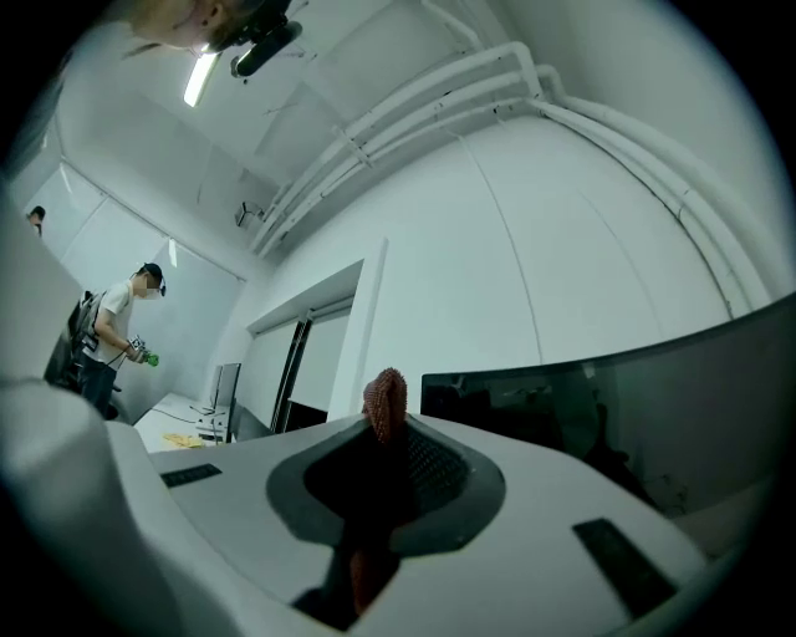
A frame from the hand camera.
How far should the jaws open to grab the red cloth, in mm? Just about 22 millimetres.
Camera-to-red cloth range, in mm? Roughly 89 millimetres.
